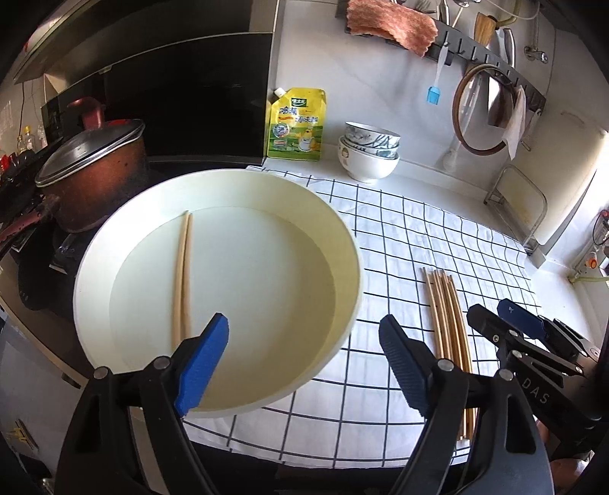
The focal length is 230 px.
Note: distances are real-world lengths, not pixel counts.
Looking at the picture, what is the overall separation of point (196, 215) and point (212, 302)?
0.140 m

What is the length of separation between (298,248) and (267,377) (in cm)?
15.4

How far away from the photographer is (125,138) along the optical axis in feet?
0.628

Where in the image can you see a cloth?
(392, 23)

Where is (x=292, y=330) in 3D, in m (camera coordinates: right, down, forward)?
(-0.011, 0.070, 0.210)

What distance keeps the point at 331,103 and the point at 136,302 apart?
0.521 metres

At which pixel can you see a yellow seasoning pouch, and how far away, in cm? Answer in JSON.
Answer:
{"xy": [297, 125], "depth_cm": 46.7}

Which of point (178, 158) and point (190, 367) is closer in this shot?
point (190, 367)

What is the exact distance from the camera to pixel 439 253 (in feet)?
1.148

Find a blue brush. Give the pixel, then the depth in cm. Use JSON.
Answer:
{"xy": [434, 94], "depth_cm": 34.3}

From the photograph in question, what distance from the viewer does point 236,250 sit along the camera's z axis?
266 mm

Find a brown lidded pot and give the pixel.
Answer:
(90, 179)

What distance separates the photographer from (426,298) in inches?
11.14

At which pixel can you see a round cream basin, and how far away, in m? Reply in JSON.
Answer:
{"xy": [343, 228], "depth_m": 0.236}

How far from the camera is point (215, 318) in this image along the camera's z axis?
104 mm

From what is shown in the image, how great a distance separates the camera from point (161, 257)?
243 mm

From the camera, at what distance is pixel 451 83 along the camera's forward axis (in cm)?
35.2

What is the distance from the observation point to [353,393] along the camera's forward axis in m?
0.193

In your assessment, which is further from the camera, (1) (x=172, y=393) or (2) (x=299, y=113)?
(2) (x=299, y=113)

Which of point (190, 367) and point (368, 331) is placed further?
point (368, 331)

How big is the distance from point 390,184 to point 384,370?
1.372ft

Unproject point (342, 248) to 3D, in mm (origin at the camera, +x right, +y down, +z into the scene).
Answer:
(40, -7, 240)
